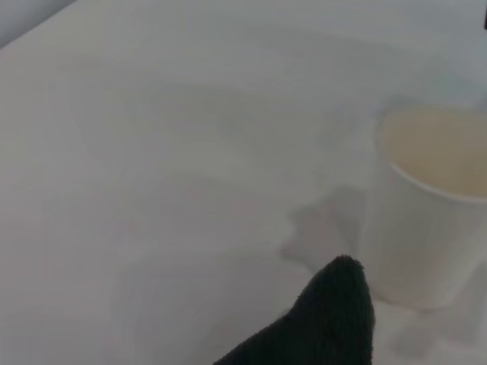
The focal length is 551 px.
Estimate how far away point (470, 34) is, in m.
0.557
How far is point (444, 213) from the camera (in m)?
0.225
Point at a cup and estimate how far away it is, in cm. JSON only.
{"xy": [439, 203], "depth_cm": 22.3}
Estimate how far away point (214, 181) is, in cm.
34.3
